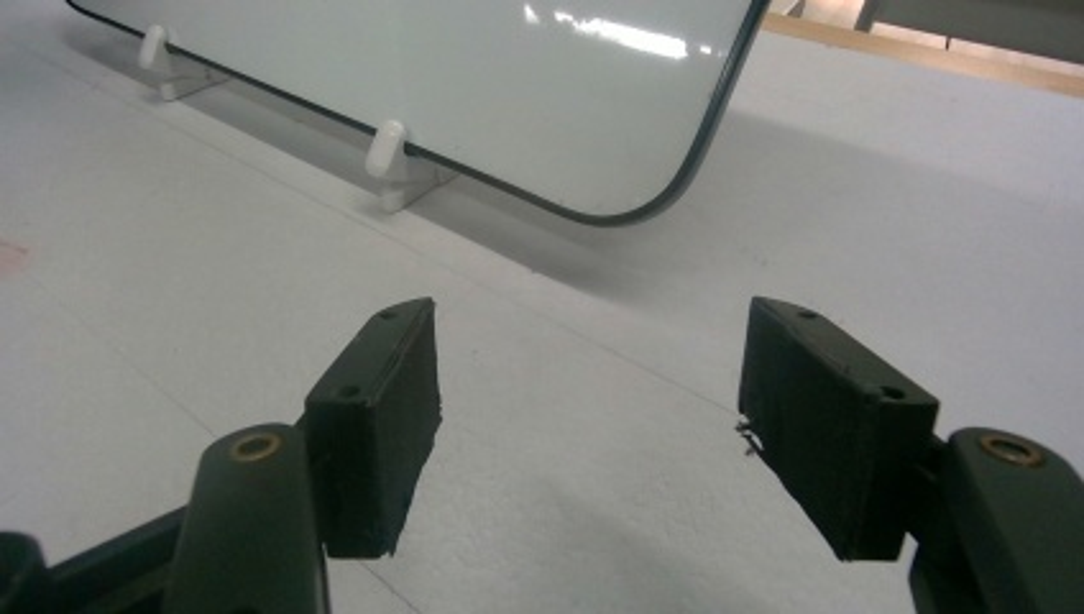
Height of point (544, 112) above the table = 2 inches
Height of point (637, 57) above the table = 3 inches
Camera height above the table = 6 inches
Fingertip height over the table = 2 inches
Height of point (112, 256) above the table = 0 inches
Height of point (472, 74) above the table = 2 inches
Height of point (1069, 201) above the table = 0 inches
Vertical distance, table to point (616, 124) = 2 inches
